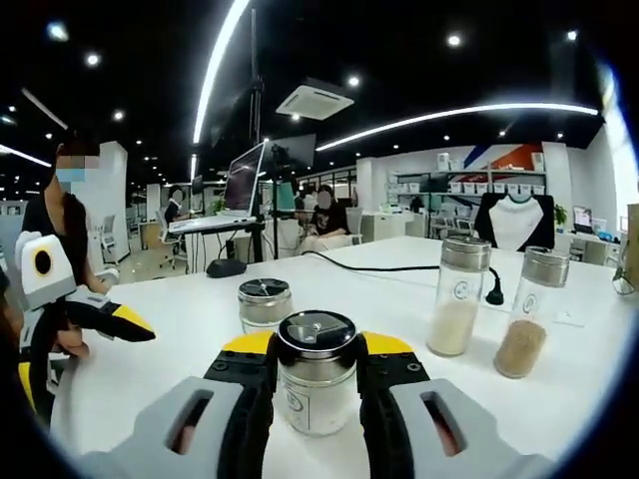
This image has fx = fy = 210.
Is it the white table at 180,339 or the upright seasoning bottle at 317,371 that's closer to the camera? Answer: upright seasoning bottle
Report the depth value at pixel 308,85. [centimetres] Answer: 223.8
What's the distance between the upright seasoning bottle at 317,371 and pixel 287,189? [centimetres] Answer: 179.0
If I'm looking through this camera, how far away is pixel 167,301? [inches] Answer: 11.8
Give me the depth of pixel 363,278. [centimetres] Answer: 43.1
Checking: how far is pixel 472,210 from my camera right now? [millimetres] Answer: 3583
